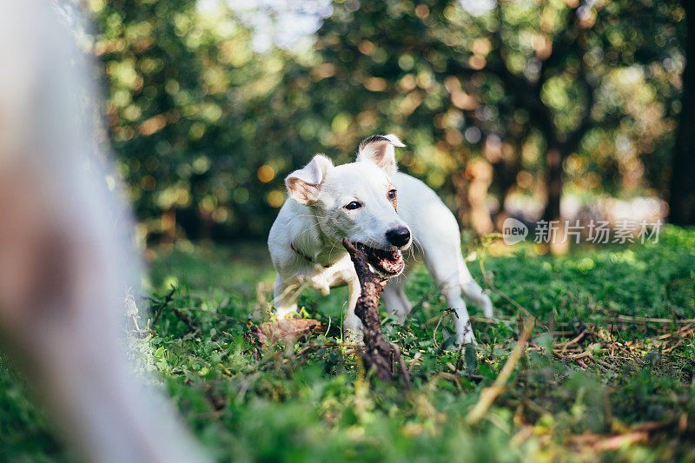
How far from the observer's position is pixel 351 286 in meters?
3.72

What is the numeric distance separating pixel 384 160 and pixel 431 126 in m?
11.0

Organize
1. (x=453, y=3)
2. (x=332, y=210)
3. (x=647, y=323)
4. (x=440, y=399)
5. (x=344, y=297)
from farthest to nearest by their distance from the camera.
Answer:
(x=453, y=3) > (x=344, y=297) > (x=647, y=323) > (x=332, y=210) > (x=440, y=399)

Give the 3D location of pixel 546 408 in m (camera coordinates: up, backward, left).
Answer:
(-0.69, -2.11, -0.78)

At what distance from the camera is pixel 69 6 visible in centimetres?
495

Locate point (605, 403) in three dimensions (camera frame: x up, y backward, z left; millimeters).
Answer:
(-646, -2027, -971)

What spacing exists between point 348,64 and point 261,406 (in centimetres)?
1172

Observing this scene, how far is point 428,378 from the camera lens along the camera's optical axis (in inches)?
98.0

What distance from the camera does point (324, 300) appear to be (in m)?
6.11

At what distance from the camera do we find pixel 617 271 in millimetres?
5598

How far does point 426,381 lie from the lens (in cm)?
253

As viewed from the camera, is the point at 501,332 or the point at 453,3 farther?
the point at 453,3

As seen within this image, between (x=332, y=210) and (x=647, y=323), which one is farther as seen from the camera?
(x=647, y=323)

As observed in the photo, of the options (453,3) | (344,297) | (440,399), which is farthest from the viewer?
(453,3)

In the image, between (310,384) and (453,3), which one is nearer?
(310,384)

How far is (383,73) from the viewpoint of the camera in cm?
1198

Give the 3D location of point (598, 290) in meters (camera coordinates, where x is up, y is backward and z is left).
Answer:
(-0.53, -4.85, -2.25)

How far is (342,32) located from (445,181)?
8400mm

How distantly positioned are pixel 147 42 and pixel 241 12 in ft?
11.6

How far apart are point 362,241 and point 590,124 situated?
452 inches

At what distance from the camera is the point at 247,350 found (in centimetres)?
304

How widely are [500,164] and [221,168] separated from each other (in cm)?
809

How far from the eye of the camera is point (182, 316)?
3.85 m
